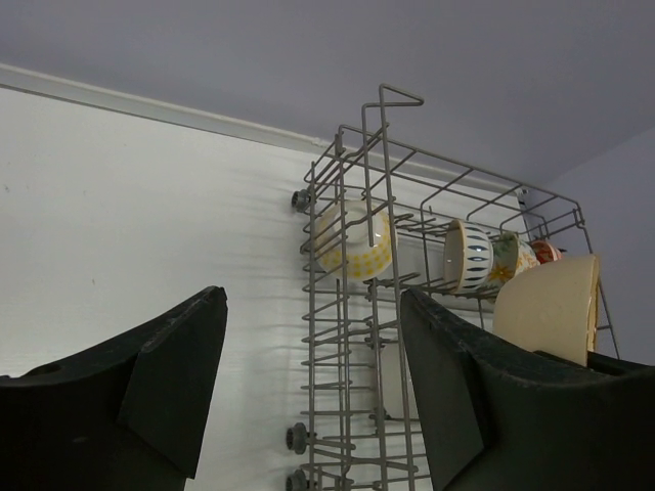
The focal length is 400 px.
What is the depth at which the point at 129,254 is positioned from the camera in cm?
49.5

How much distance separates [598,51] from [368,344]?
52.3 cm

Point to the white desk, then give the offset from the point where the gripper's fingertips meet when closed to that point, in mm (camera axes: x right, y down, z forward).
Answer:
(133, 205), offset (-251, -76, 369)

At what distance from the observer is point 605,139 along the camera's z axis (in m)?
0.754

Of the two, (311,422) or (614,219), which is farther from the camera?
(614,219)

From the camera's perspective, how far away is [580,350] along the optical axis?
9.54 inches

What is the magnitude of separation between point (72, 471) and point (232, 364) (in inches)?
18.01

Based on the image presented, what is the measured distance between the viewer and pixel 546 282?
27.9 cm

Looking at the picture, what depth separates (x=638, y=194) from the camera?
742 millimetres

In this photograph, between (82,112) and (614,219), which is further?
(614,219)

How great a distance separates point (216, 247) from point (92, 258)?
149 mm

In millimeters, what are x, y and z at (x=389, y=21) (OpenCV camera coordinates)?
(73, -283, 489)

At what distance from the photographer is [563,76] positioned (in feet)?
1.946

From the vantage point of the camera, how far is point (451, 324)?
0.103 meters

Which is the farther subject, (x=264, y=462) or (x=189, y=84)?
(x=189, y=84)

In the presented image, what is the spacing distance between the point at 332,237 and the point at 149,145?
295 mm

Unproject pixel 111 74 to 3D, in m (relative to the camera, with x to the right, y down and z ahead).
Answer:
(-0.295, -0.239, 0.533)

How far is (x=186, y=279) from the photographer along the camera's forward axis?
20.27 inches
